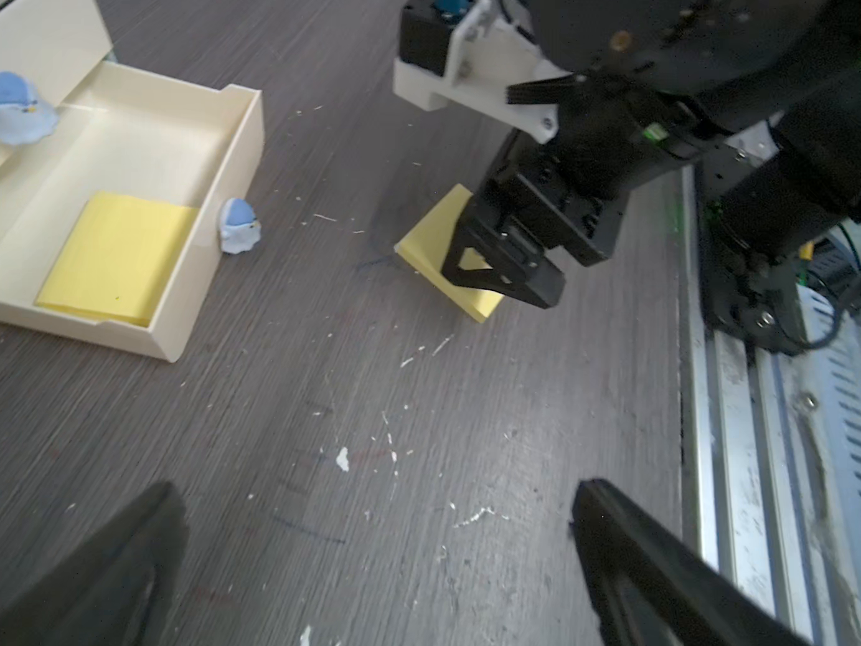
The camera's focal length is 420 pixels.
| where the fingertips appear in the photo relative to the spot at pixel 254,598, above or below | above |
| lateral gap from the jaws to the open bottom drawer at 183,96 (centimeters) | left 13.3 |
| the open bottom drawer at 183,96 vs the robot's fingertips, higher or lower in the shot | higher |
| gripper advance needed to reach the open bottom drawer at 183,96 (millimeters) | 258 |
